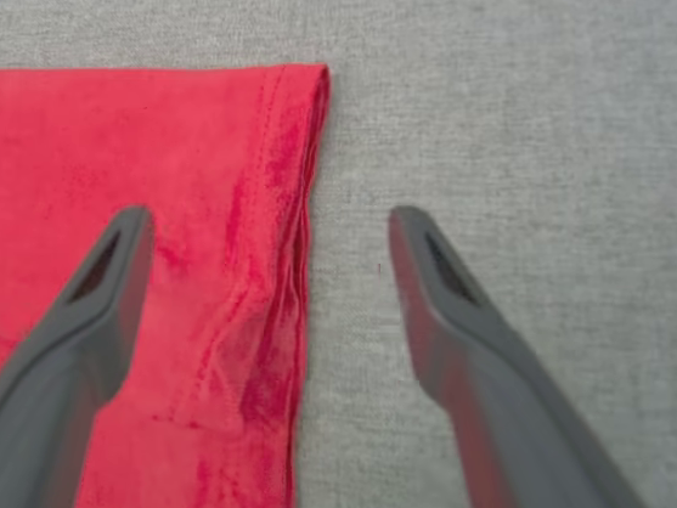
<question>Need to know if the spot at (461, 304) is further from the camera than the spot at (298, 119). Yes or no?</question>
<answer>no</answer>
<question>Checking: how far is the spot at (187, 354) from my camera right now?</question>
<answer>approximately 16.6 centimeters</answer>
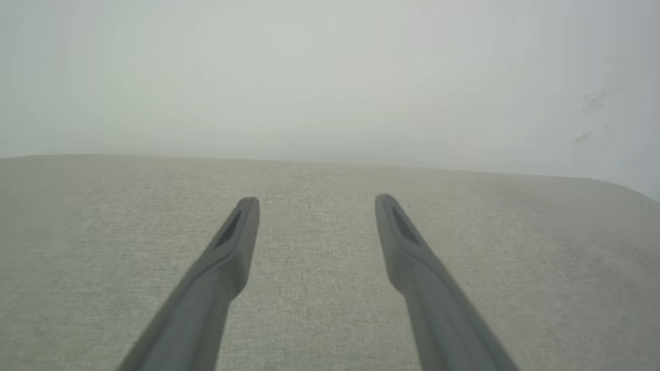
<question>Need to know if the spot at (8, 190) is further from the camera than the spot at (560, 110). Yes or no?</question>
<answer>no</answer>
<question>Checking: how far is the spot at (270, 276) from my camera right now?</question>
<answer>approximately 24.0 centimeters</answer>
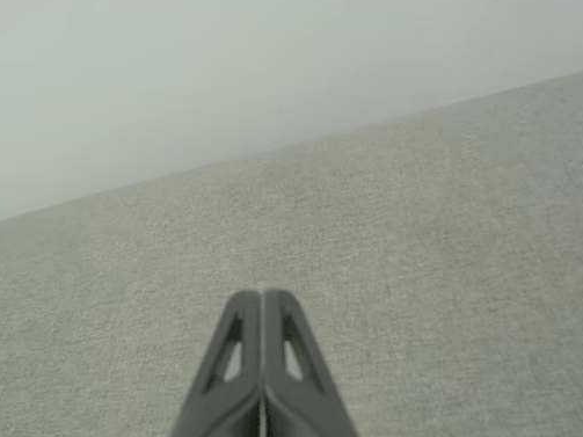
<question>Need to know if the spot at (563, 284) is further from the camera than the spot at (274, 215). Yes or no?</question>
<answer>no</answer>
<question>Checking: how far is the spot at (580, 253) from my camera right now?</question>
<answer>approximately 28.3 centimeters</answer>
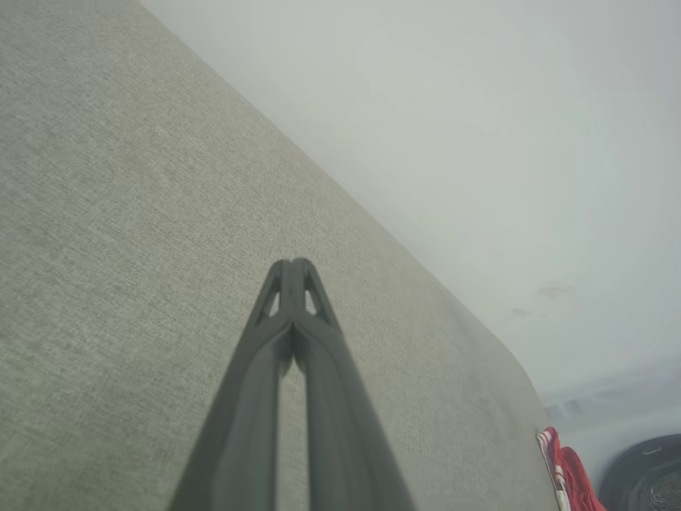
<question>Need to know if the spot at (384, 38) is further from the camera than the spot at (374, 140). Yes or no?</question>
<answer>no</answer>
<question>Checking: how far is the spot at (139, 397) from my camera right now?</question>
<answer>approximately 15.2 centimeters</answer>
